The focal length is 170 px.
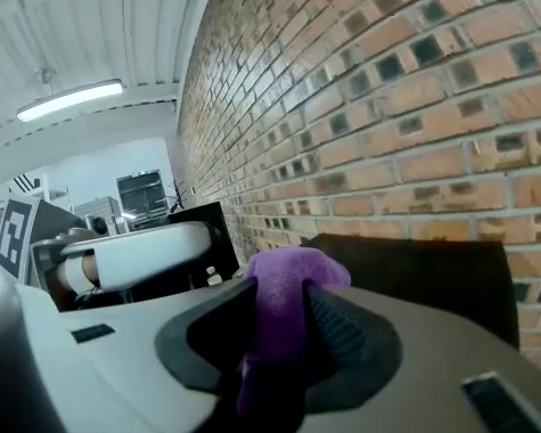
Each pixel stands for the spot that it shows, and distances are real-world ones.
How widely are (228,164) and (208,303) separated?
92.8 centimetres

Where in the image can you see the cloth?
(295, 271)

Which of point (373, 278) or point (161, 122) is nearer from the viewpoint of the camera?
point (373, 278)

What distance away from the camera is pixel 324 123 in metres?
0.350

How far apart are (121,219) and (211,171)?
3.011 metres

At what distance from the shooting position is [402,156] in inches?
9.54

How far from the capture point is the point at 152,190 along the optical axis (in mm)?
3139

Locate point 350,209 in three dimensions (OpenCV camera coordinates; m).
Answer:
(0.187, -0.015, 0.379)

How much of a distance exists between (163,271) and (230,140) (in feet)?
2.715

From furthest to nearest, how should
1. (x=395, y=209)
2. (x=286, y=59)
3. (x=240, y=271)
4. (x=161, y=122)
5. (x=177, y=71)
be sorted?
(x=161, y=122) > (x=177, y=71) > (x=240, y=271) > (x=286, y=59) > (x=395, y=209)

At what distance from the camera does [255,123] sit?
0.575 metres

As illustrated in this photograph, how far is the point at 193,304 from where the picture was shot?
7.5 cm

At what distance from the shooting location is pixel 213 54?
68.0 cm

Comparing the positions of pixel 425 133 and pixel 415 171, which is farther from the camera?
pixel 415 171

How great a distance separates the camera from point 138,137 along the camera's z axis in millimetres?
2124

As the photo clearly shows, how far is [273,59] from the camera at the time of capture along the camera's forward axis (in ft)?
1.275

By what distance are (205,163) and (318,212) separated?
119.4 cm

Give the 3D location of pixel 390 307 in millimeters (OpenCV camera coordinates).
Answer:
(54, 43, 65)
